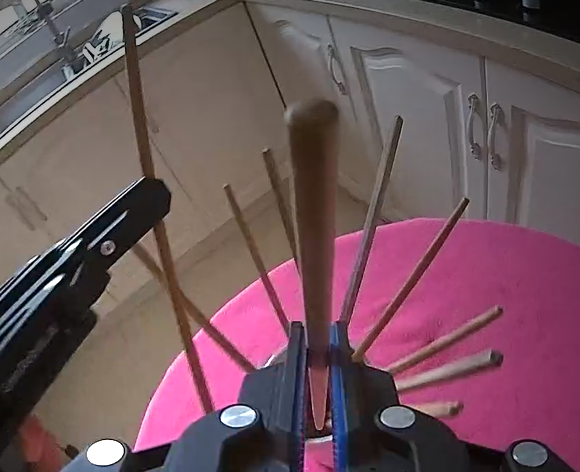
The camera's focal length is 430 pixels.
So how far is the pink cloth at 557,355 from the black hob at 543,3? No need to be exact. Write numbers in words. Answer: Fifty-three centimetres.
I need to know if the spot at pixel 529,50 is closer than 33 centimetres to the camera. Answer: No.
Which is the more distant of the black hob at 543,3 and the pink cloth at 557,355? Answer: The black hob.
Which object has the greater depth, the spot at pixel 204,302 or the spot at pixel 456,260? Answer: The spot at pixel 204,302.
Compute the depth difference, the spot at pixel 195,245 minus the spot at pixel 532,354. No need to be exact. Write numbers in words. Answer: One hundred thirteen centimetres.
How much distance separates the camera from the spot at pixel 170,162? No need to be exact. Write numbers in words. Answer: One hundred twenty-three centimetres.
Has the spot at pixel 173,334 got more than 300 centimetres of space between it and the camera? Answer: No.
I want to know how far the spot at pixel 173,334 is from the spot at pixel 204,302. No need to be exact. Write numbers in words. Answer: Fifteen centimetres.
